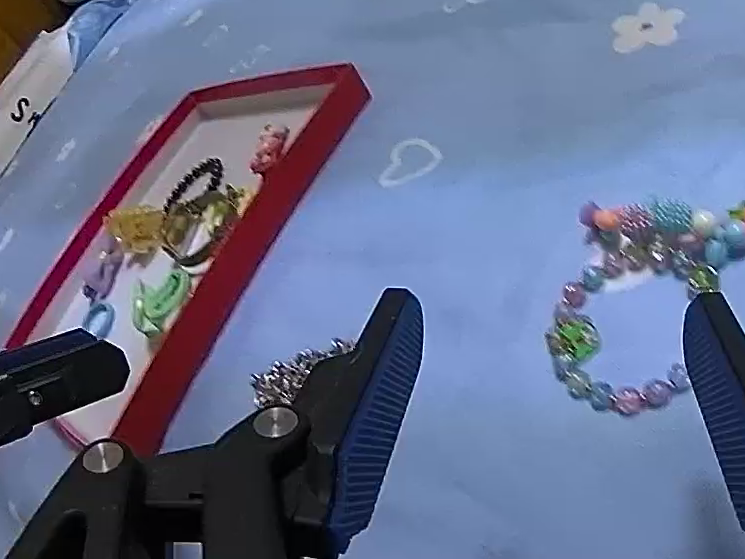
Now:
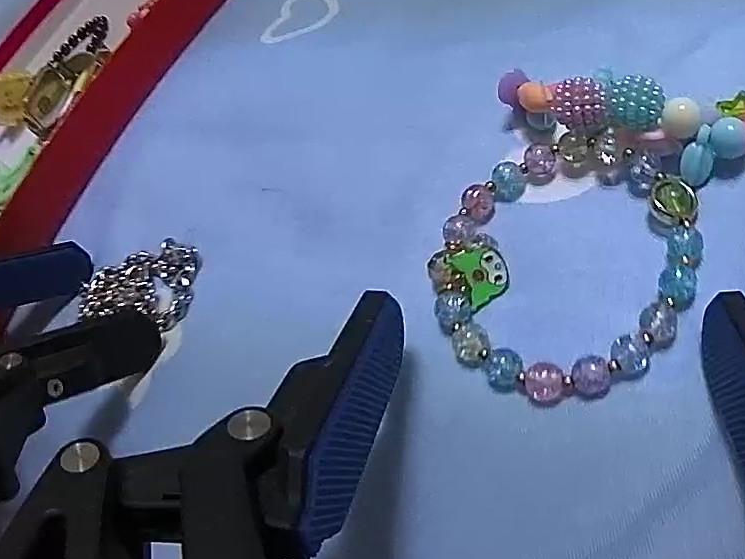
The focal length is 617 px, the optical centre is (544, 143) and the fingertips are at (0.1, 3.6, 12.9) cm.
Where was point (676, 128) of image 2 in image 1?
[701, 231]
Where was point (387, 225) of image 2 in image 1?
[506, 317]
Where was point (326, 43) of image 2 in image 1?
[435, 185]
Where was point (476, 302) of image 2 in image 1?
[580, 357]
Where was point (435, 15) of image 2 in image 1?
[520, 159]
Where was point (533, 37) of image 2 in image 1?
[596, 172]
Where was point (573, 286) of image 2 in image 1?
[640, 342]
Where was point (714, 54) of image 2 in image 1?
[726, 175]
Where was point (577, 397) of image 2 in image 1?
[649, 407]
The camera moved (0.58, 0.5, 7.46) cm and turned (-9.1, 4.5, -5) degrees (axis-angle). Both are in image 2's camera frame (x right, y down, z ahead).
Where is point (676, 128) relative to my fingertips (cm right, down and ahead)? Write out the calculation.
Same point in image 1: (701, 231)
Lens distortion: too large to triangulate
Estimated depth ≈ 14.1 cm
Right of the camera = (x - centre x) · depth / focal length = (676 - 544) · 14.1 / 617 = 3.0 cm
Down from the camera = (y - centre y) · depth / focal length = (128 - 143) · 14.1 / 617 = -0.3 cm
From the fingertips = (right, down, depth) - fingertips = (3.0, -0.3, 14.1) - (0.1, 3.6, 12.9) = (2.9, -3.9, 1.2) cm
Between the fingers? no
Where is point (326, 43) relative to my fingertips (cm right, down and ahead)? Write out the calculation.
Same point in image 1: (435, 185)
Lens distortion: too large to triangulate
Estimated depth ≈ 22.3 cm
Right of the camera ≈ -8.3 cm
Down from the camera ≈ -3.8 cm
From the fingertips = (right, down, depth) - fingertips = (-8.3, -3.8, 22.3) - (0.1, 3.6, 12.9) = (-8.4, -7.4, 9.4) cm
Between the fingers? no
